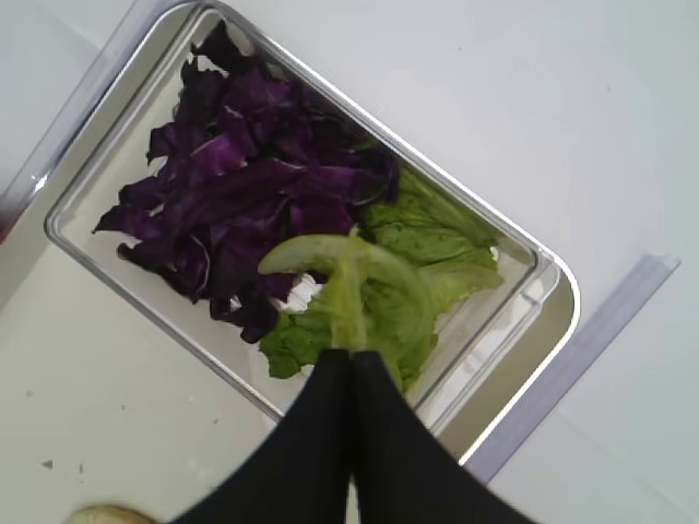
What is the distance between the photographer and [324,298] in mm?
273

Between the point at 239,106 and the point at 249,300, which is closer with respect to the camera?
the point at 239,106

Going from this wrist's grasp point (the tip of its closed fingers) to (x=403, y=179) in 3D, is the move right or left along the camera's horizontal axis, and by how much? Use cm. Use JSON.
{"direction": "right", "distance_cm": 2.5}

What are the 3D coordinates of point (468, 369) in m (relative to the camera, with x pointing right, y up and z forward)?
(0.061, -0.066, 0.283)

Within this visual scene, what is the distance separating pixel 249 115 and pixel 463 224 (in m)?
0.114

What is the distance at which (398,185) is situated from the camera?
0.254 m

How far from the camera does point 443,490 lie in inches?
2.65

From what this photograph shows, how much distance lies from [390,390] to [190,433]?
23.8 cm

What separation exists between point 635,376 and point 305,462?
0.837 feet

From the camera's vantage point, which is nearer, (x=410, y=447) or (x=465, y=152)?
(x=410, y=447)

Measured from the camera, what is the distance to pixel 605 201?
27.4 cm

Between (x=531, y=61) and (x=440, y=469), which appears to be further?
(x=531, y=61)

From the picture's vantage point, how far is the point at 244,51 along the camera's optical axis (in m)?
0.263

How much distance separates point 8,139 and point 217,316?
156 mm

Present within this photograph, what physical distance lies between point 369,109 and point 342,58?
0.030 meters

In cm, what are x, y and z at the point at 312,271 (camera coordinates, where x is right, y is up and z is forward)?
(-2.0, -1.3, 27.1)

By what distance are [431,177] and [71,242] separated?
202mm

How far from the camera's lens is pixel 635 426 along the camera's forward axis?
0.277 meters

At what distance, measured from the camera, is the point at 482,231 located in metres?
0.253

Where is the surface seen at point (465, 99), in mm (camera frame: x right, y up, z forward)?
(59, 76, 279)

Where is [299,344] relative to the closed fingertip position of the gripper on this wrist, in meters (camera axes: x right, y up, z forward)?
(-0.027, -0.018, 0.156)

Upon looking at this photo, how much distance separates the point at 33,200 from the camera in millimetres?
296

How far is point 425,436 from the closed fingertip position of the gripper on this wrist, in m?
0.039

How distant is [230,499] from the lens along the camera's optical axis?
0.065m

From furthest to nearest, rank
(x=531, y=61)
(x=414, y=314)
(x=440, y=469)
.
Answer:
(x=531, y=61) → (x=414, y=314) → (x=440, y=469)

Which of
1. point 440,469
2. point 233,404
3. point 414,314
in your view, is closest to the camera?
point 440,469

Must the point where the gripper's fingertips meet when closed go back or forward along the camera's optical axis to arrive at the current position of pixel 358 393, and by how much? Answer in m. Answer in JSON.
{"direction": "back", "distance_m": 0.023}
